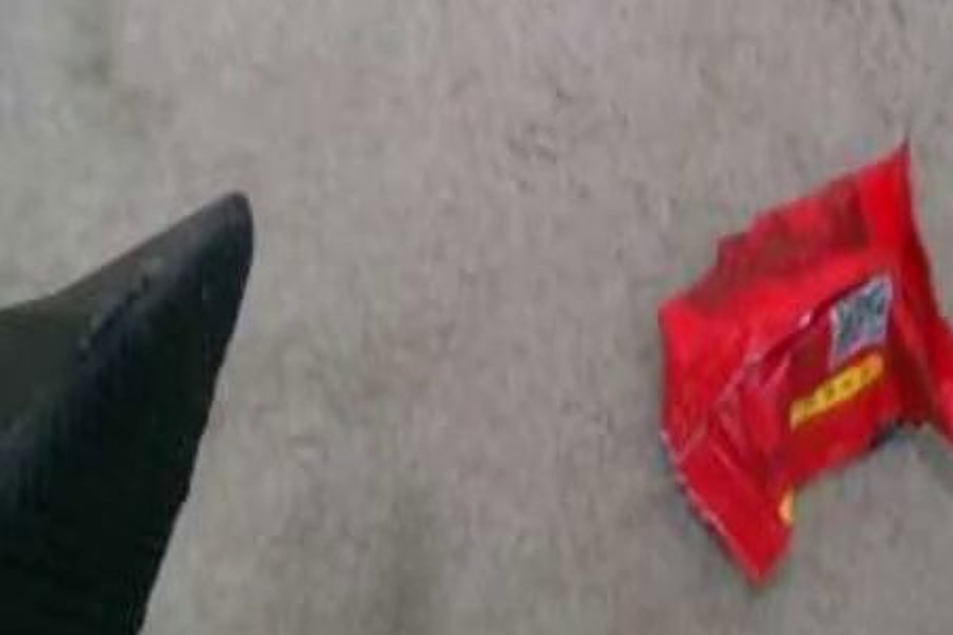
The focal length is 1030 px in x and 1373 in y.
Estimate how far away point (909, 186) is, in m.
0.206
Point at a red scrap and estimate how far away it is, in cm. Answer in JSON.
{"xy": [821, 366], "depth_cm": 18.5}
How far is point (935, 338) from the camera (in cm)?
19.5
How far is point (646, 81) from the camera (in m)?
0.218
